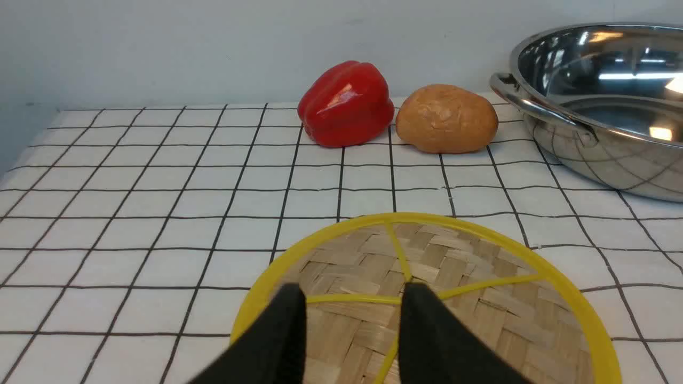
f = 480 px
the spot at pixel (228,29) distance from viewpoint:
50.9cm
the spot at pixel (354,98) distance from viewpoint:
44.1cm
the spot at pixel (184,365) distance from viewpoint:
28.5cm
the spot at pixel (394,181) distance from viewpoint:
42.8cm
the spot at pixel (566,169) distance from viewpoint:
43.5cm
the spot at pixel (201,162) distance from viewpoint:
46.4cm
